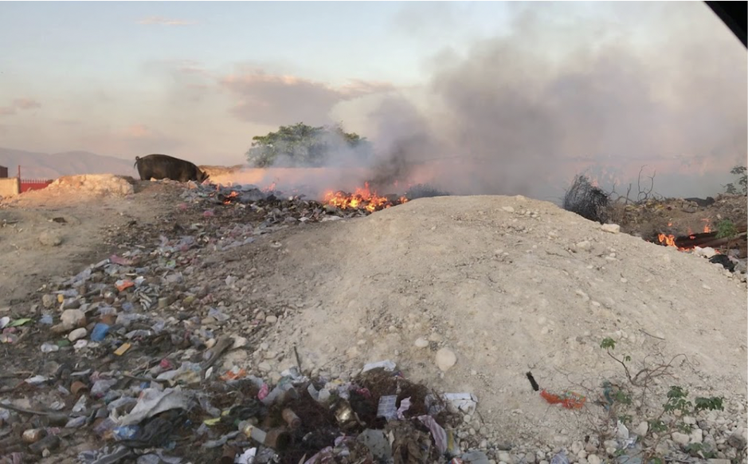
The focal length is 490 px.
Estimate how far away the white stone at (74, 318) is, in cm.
425.4
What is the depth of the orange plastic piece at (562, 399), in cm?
304.1
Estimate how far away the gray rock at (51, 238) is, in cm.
628.9
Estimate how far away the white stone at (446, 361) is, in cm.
334.2
